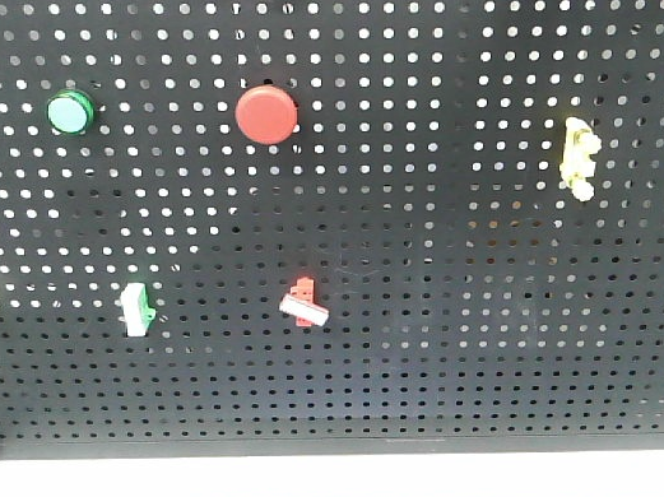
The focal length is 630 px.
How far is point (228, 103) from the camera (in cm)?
41.5
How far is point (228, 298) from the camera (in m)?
0.483
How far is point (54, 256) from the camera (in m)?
0.468
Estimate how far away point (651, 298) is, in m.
0.496
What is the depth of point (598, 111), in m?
0.429
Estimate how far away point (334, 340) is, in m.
0.506
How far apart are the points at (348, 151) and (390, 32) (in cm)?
8.6
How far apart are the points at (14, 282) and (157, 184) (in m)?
0.147
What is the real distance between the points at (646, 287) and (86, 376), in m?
0.460
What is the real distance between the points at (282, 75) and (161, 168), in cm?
10.9
